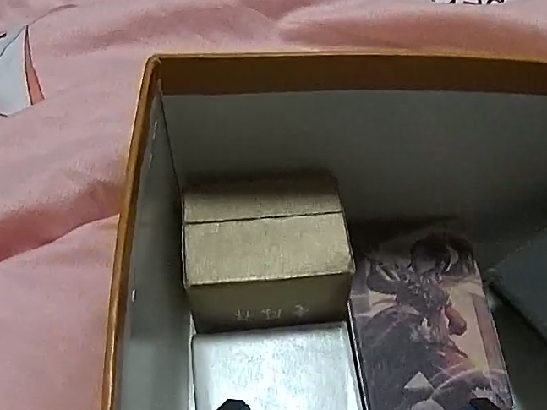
To pick up the gold box at (x=266, y=249), how wide is it across? Report lengths in centimetres. A rough figure will do. Leave out the unit.
6
